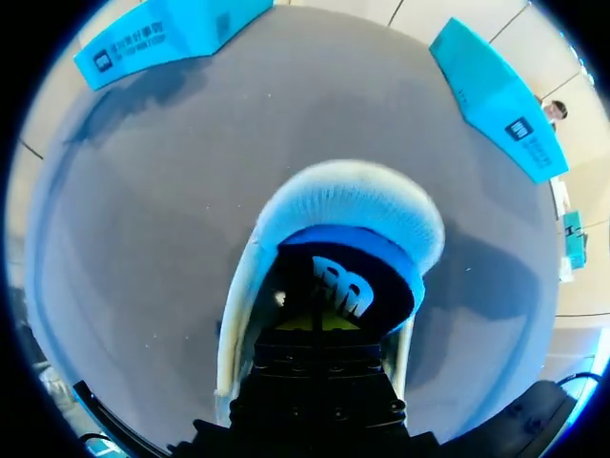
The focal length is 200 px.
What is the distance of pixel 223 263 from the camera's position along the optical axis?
0.14 meters

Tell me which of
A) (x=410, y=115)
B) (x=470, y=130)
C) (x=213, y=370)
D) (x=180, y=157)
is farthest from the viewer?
(x=470, y=130)

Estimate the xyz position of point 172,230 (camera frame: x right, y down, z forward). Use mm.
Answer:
(-121, -4, 134)

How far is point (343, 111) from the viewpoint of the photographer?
18.1cm

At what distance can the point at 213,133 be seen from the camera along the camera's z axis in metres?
0.15

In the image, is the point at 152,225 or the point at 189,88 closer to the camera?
the point at 152,225

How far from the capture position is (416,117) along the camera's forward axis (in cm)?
20.2

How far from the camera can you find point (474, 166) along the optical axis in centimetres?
21.1

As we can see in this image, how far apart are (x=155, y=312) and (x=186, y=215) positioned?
9.0 centimetres

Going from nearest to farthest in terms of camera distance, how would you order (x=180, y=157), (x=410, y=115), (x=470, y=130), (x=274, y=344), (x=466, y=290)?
(x=274, y=344)
(x=180, y=157)
(x=466, y=290)
(x=410, y=115)
(x=470, y=130)

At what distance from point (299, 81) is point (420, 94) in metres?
0.18

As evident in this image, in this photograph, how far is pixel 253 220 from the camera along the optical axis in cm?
14.8

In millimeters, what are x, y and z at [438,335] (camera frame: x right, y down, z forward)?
(124, 103, 160)

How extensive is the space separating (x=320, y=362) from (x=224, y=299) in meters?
0.10

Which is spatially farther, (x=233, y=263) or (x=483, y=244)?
(x=483, y=244)

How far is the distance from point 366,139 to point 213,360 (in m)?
0.24

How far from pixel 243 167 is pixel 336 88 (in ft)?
0.47

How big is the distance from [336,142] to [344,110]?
0.158 ft

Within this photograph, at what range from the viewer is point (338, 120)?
177 millimetres

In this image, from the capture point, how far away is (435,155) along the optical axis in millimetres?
195

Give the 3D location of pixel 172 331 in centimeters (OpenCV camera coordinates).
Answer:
(-12.2, 8.1, 12.0)

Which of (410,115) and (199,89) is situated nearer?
(199,89)

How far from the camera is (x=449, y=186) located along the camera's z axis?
19.1cm
